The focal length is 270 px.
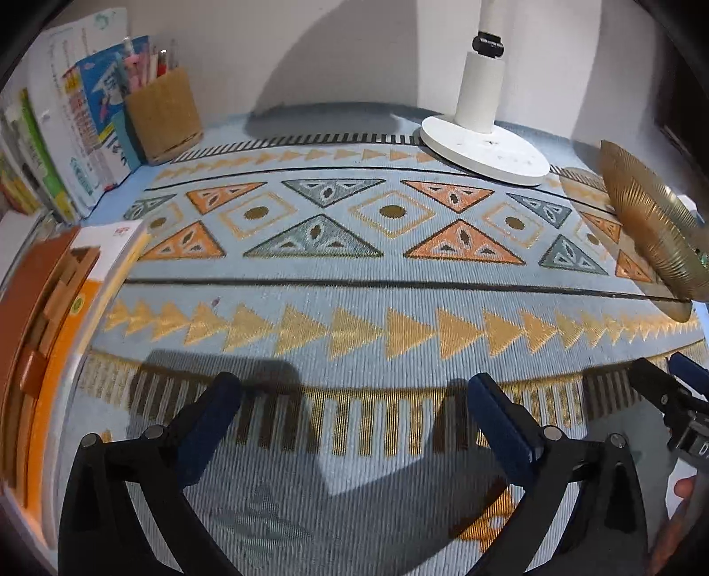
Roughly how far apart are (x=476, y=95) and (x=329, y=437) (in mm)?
341

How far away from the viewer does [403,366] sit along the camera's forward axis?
12.1 cm

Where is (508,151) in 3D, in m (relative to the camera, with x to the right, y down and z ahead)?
(0.172, -0.158, 0.229)

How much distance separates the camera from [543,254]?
0.163m

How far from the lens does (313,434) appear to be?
103mm

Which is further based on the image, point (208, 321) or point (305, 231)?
point (305, 231)

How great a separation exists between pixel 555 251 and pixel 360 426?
188 millimetres

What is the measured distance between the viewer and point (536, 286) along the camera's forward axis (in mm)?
146

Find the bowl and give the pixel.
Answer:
(647, 230)

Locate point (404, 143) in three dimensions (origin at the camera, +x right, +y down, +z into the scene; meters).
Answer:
(0.058, -0.164, 0.256)

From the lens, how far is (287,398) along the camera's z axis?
112 millimetres

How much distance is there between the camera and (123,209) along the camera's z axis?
0.700 feet

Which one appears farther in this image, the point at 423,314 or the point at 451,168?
the point at 451,168

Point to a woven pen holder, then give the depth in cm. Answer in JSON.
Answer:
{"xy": [164, 114], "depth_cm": 22.4}

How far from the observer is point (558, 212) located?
0.197m

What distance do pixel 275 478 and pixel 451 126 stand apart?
1.153 feet

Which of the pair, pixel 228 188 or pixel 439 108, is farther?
pixel 439 108

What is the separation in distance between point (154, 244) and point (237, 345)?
129 millimetres

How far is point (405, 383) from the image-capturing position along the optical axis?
0.116m
